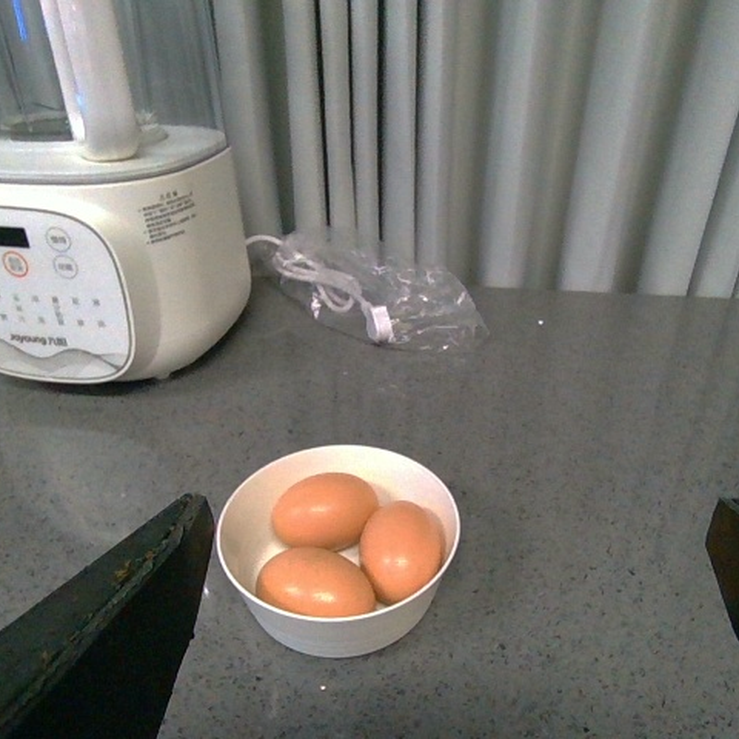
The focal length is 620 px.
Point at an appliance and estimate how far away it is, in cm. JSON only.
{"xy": [82, 234], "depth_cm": 40.2}
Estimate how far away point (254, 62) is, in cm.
60.2
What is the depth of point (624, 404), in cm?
49.2
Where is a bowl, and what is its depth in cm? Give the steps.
Pixel: (247, 538)
Edges: (249, 606), (441, 481)
Apparent size = sqrt((441 - 249)**2 + (606 - 481)**2) = 229 px
True size ~ 11.8 cm
Depth = focal length * true size / apparent size = 620 * 11.8 / 229 = 31.9 cm
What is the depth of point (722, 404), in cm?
49.4
